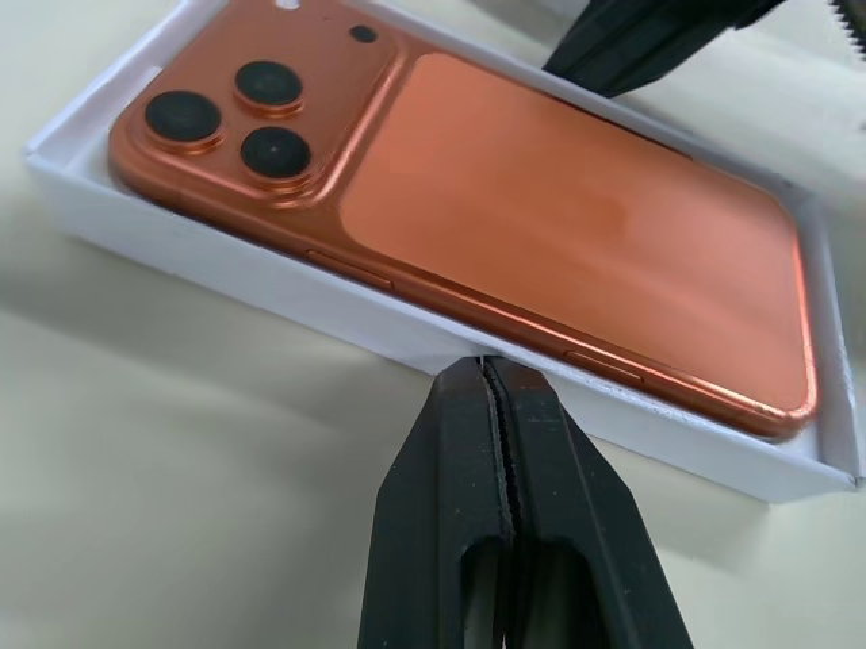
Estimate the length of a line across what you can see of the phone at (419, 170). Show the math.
Real span ≈ 14.4 cm
Opposite edges: (165, 69), (808, 326)
Apparent span = √((808 - 165)² + (326 - 69)²) = 692 px
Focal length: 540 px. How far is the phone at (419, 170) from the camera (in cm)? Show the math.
Distance = focal length · real span / apparent span = 540 · 14.4 / 692 = 11.2 cm
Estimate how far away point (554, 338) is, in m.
0.097
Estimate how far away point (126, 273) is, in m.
0.112
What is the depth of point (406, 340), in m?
0.106
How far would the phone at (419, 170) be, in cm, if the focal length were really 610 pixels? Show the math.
Distance = focal length · real span / apparent span = 610 · 14.4 / 692 = 12.7 cm
